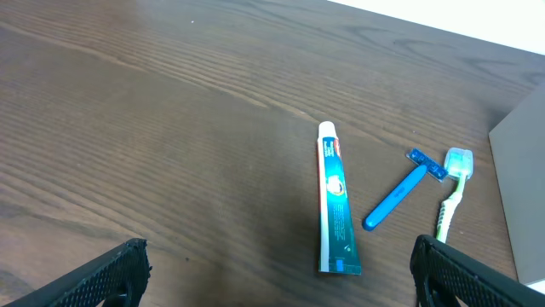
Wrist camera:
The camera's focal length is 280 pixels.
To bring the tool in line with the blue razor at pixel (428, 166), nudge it right.
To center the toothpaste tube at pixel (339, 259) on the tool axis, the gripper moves 2.0 inches right and 3.6 inches down.
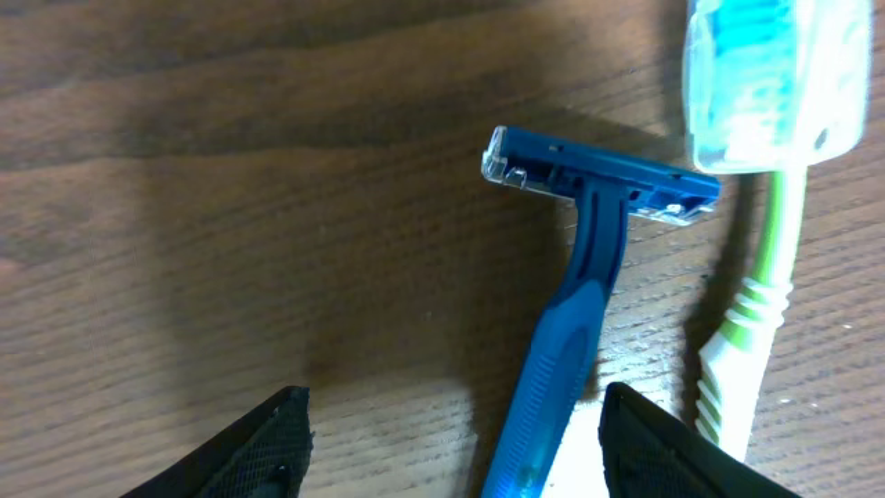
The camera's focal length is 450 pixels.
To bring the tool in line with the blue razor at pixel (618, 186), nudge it right.
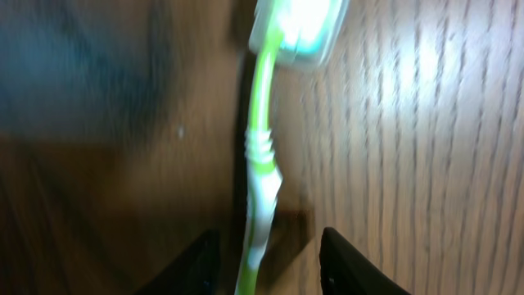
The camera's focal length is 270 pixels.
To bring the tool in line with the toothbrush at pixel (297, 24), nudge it right.
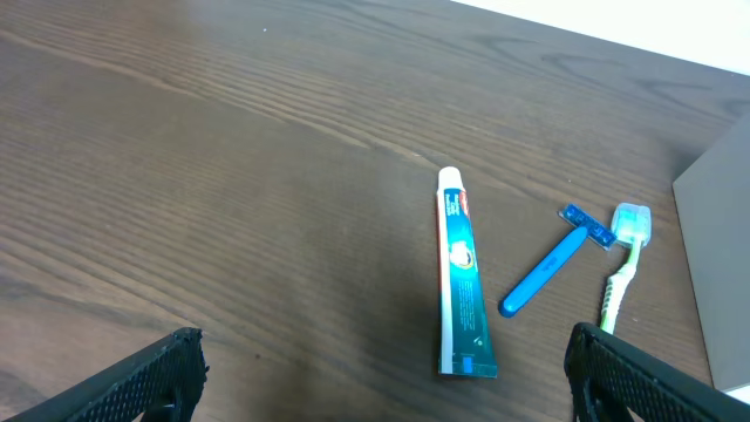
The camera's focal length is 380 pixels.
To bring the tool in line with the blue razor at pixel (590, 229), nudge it right.
